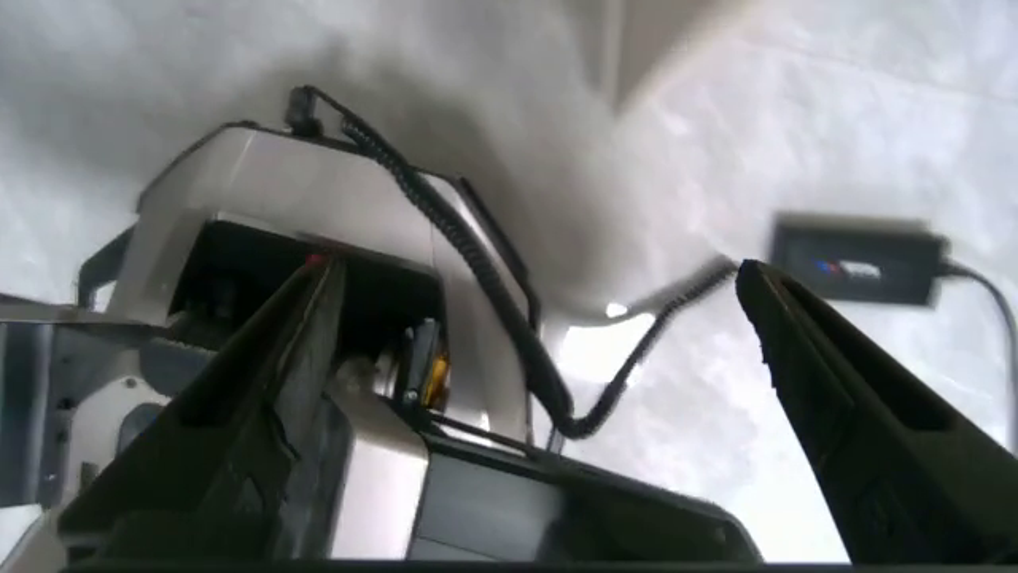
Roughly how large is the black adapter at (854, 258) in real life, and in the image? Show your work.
True span: about 21.2 cm
Edges: (772, 253), (940, 265)
Apparent span = sqrt((940 - 772)^2 + (265 - 253)^2) = 168 px
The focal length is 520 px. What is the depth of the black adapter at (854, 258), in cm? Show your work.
Distance = focal length * true span / apparent span = 520 * 21.2 / 168 = 65.6 cm
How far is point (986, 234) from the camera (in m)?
0.688
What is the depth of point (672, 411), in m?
0.790
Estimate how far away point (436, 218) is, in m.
0.503
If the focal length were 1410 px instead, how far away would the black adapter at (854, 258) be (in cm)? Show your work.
Distance = focal length * true span / apparent span = 1410 * 21.2 / 168 = 177.9 cm
